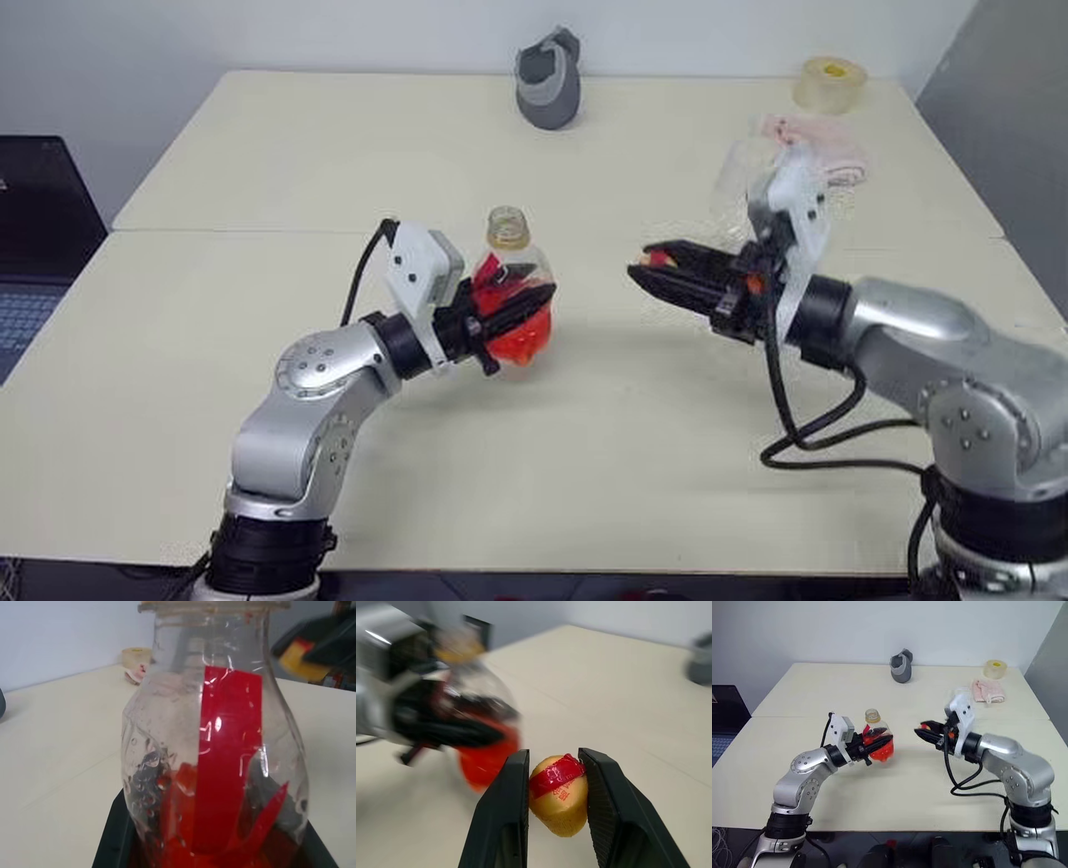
The z-distance from the camera to the cap at [560, 793] is 81 mm.
As the crow flies, point [440, 734] to point [421, 678] is 51 mm.
The z-distance from the camera to point [440, 734] is 174 mm.
Along the camera's viewing axis, point [584, 797] is 82 mm out.
In the real scene, the cap at [560, 793] and point [657, 819] are separated by 32 mm, point to point.
